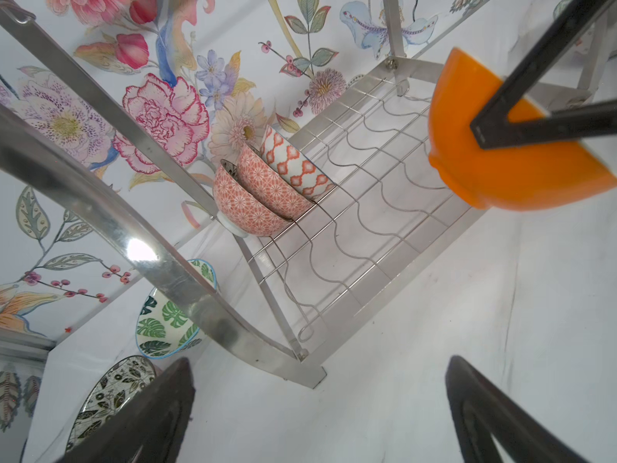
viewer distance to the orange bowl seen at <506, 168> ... 5 inches
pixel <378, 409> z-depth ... 9 inches
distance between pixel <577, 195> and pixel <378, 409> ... 8 inches
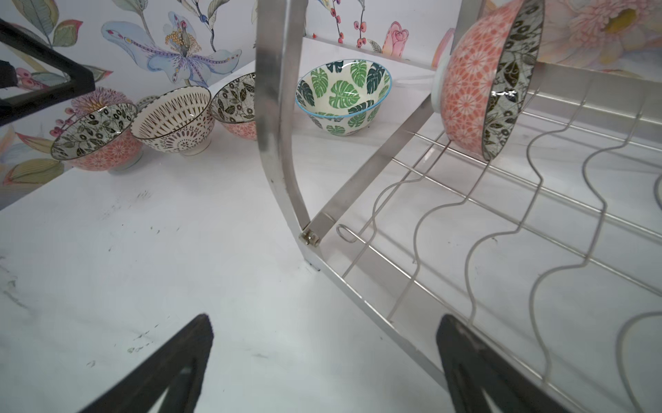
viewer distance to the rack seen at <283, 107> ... 4 inches
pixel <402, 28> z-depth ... 16 inches
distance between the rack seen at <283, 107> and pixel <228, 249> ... 7 inches
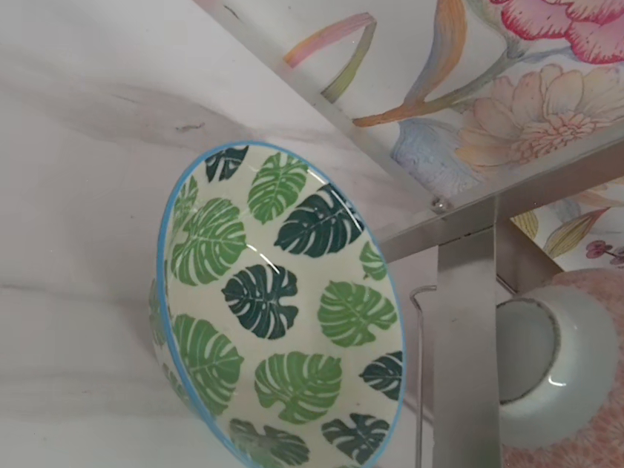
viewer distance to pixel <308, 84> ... 15 inches
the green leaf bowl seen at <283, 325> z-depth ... 9 inches
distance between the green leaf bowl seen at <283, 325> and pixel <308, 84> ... 8 inches
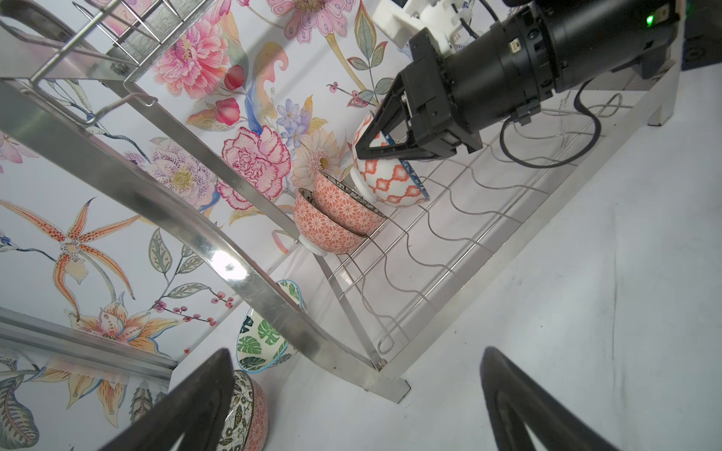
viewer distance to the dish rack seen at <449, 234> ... 13 inches
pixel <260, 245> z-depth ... 22 inches
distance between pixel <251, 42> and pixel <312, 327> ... 17 inches
